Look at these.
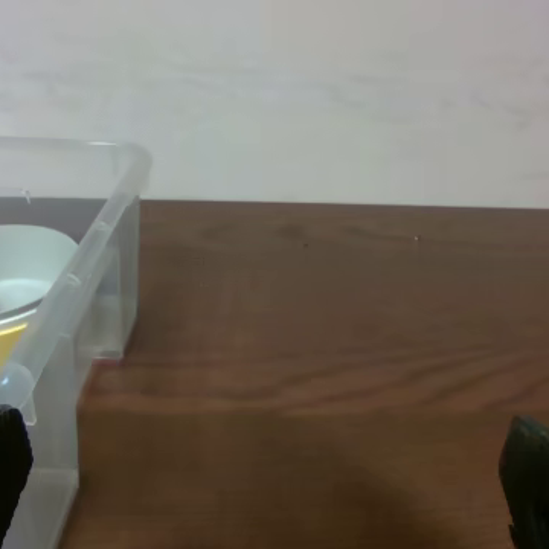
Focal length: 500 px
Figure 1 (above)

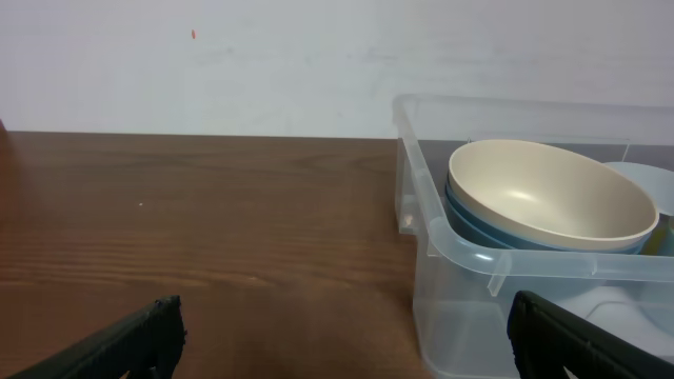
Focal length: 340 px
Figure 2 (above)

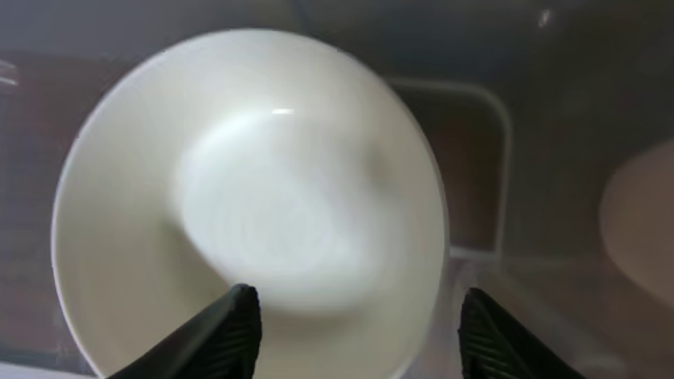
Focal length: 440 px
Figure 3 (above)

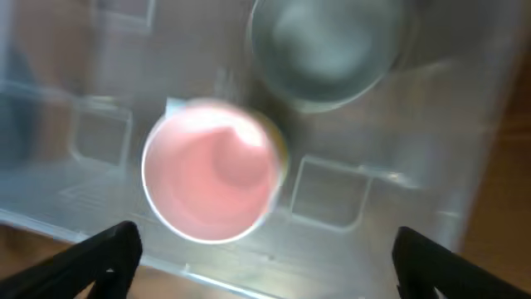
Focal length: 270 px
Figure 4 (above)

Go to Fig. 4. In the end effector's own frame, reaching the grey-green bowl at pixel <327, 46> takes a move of 64 millimeters to the right, 52 millimeters up and 222 millimeters forward.
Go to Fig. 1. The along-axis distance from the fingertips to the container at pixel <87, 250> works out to 139 millimeters.
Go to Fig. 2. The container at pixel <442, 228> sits 111 millimeters from the gripper's fingertips.
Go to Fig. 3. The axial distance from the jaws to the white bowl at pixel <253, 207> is 76 millimeters.
